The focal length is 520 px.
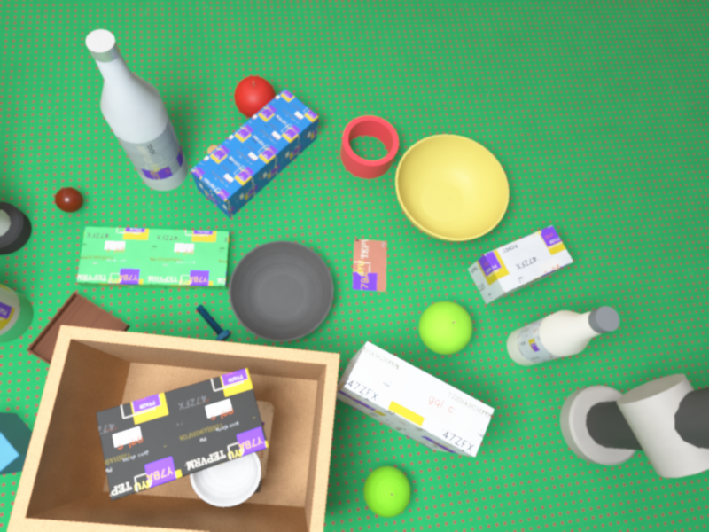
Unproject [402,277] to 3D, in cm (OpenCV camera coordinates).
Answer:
(7.9, 1.8, 84.7)

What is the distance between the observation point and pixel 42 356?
2.445ft

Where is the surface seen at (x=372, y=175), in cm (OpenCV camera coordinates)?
(3.1, -15.4, 88.0)

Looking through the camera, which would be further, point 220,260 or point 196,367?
point 220,260

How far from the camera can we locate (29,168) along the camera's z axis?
2.717 ft

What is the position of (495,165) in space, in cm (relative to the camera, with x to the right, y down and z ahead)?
(23.5, -16.7, 86.0)

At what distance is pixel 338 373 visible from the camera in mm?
789

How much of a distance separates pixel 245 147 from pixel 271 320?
0.271 meters

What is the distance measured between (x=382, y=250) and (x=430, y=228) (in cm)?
8.9

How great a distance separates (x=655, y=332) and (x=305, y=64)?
0.768 meters

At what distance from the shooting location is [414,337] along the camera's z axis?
81.9 cm

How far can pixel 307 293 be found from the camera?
0.816m

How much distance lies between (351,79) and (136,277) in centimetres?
51.1

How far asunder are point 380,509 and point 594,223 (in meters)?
0.602

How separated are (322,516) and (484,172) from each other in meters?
0.601

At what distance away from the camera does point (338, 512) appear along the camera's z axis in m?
0.733

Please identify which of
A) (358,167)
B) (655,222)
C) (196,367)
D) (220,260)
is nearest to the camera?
(196,367)

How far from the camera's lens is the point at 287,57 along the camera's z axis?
3.104 ft

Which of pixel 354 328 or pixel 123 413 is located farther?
pixel 354 328

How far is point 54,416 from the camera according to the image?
535 millimetres

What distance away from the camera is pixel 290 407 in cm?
76.4

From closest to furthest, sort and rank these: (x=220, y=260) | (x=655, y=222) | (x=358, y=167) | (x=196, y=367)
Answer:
1. (x=196, y=367)
2. (x=220, y=260)
3. (x=358, y=167)
4. (x=655, y=222)
